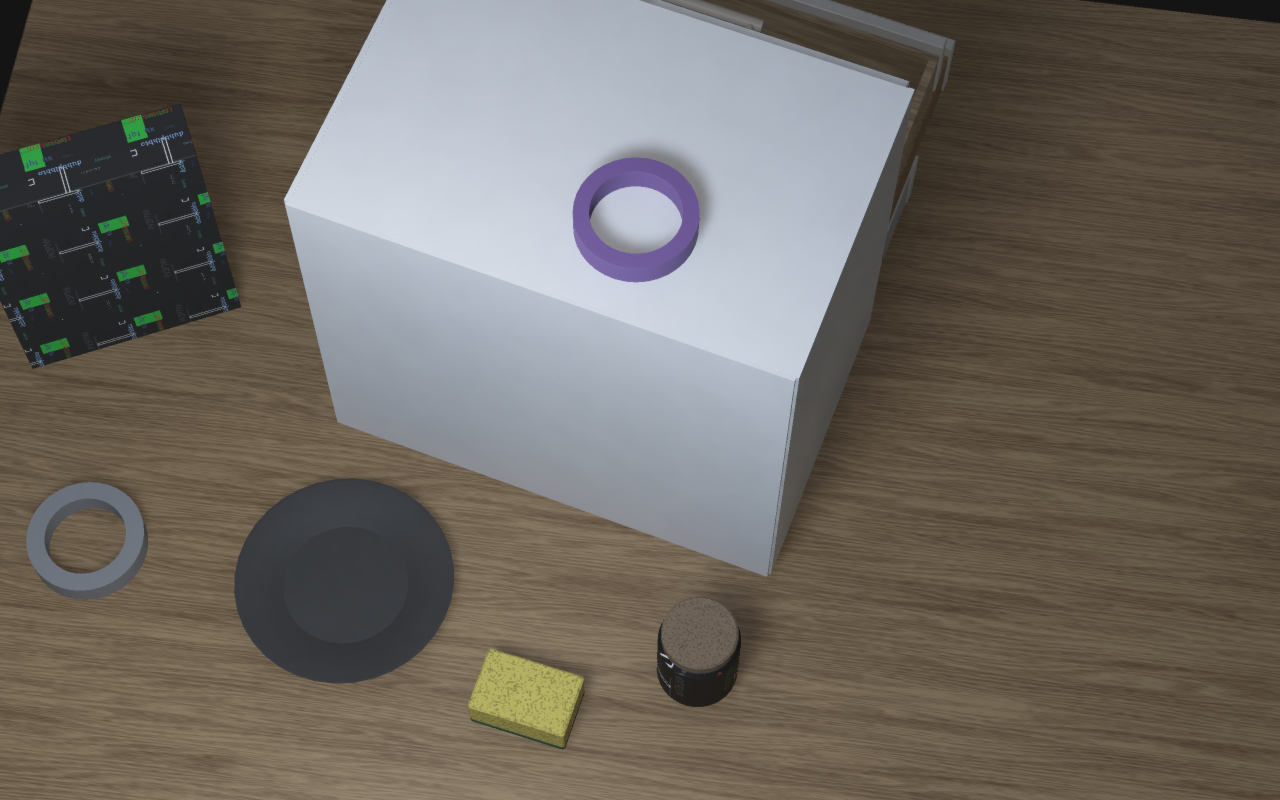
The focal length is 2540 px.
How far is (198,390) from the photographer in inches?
97.07

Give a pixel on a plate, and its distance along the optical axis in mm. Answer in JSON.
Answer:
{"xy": [344, 581], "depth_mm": 2377}

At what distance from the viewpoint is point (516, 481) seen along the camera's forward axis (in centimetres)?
241.2

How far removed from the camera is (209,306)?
2.482 metres

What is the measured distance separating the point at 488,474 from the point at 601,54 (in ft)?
1.564

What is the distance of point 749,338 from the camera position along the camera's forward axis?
2.021 meters

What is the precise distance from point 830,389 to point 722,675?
0.282 meters

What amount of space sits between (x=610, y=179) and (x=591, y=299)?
0.102m

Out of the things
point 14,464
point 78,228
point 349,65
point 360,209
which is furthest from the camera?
point 349,65

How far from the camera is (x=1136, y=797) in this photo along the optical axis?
7.534 ft

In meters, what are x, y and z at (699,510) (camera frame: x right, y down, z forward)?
(0.054, 0.101, 2.307)

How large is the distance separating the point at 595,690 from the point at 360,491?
29.6 centimetres

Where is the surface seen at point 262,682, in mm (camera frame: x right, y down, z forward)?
(-348, 260, 2338)

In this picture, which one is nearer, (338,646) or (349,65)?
(338,646)

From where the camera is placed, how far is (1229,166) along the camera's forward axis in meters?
2.581

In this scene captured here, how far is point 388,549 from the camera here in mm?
2391

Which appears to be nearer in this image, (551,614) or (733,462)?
(733,462)

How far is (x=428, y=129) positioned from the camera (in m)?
2.102
